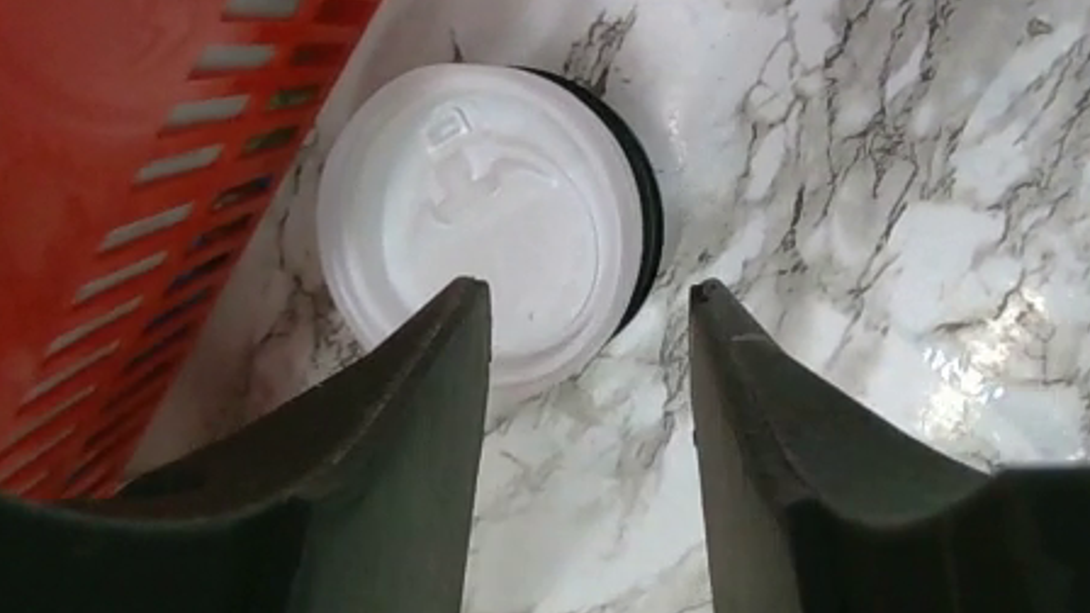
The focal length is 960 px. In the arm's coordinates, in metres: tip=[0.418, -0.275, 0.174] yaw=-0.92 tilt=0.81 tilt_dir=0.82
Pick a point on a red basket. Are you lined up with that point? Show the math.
Red basket: pixel (49, 217)
Where the gripper would land if it went straight down: (691, 202)
Gap right in the image ≈ -0.108 m
Gap up in the image ≈ 0.009 m
Image right, in the arm's axes = (cos(yaw), sin(yaw)) = (cos(-0.92), sin(-0.92)) = (0.606, -0.796)
Image up, in the arm's axes = (-sin(yaw), cos(yaw)) = (0.796, 0.606)
Move = gap right · image right + gap up · image up = -0.108 · (0.606, -0.796) + 0.009 · (0.796, 0.606) = (-0.058, 0.091) m
New position = tip + move = (0.418, -0.275) + (-0.058, 0.091) = (0.360, -0.184) m
Length of the move = √((-0.058)² + 0.091²) = 0.108 m
Lined up (within 0.02 m)? 0.108 ≥ 0.02, so no
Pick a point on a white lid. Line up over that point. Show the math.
White lid: pixel (470, 169)
Where the gripper would land if it went straight down: (691, 202)
Gap right in the image ≈ -0.058 m
Gap up in the image ≈ 0.013 m
Image right, in the arm's axes = (cos(yaw), sin(yaw)) = (cos(-0.92), sin(-0.92)) = (0.606, -0.796)
Image up, in the arm's axes = (-sin(yaw), cos(yaw)) = (0.796, 0.606)
Move = gap right · image right + gap up · image up = -0.058 · (0.606, -0.796) + 0.013 · (0.796, 0.606) = (-0.025, 0.054) m
New position = tip + move = (0.418, -0.275) + (-0.025, 0.054) = (0.393, -0.221) m
Length of the move = √((-0.025)² + 0.054²) = 0.060 m
Lined up to begin with (within 0.02 m)? 0.060 ≥ 0.02, so no
